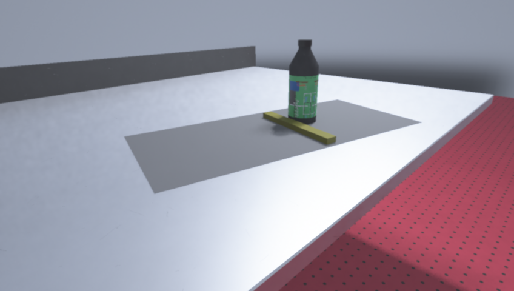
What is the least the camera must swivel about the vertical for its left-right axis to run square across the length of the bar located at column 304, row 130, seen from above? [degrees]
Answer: 32
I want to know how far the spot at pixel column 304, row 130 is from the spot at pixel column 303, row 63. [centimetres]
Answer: 14.4
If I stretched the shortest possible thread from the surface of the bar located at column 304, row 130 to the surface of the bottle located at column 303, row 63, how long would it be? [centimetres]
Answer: 0.6
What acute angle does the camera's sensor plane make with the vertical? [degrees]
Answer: 22
